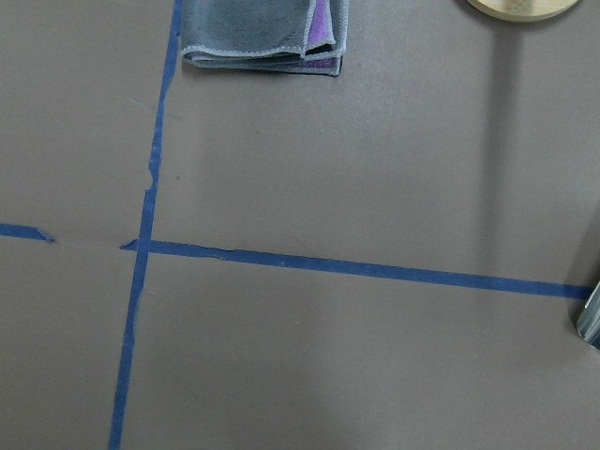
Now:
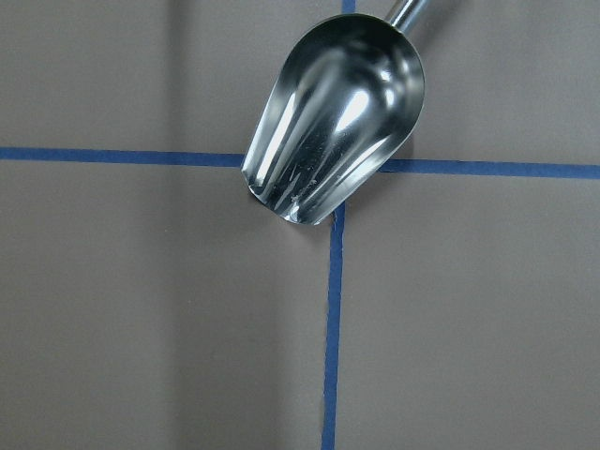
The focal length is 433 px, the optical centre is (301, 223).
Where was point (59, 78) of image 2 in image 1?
[372, 194]
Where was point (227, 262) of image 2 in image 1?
[539, 393]
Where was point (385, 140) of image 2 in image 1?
out of view
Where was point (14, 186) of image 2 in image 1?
[316, 297]
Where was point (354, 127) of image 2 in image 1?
out of view
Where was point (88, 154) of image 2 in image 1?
[398, 271]
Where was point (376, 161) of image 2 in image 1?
out of view
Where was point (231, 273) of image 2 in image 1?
[543, 405]
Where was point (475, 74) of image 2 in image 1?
out of view
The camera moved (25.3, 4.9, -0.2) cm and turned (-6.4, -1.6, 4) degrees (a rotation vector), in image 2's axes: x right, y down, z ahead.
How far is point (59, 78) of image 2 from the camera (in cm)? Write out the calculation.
Same point in image 1: (372, 194)
Lens distortion: small
Without the rotation = (372, 194) rotated by (6.4, 1.6, -4) degrees = (382, 139)
Parallax in x = 382 - 59 = 323 px
Pixels from centre = 382 - 301 = 81 px
Depth = (focal length · move right - pixels from centre · move ahead) / parallax = (433 · 25.3 - 81 · (-0.2)) / 323 = (10954.9 - (-16.2)) / 323 = 10971.1 / 323 = 34.0 cm
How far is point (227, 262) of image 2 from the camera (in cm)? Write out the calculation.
Same point in image 1: (539, 393)
Lens distortion: small
Without the rotation = (539, 393) rotated by (6.4, 1.6, -4) degrees = (556, 325)
Parallax in x = 556 - 227 = 329 px
Pixels from centre = 556 - 301 = 255 px
Depth = (focal length · move right - pixels from centre · move ahead) / parallax = (433 · 25.3 - 255 · (-0.2)) / 329 = (10954.9 - (-51)) / 329 = 11005.9 / 329 = 33.5 cm
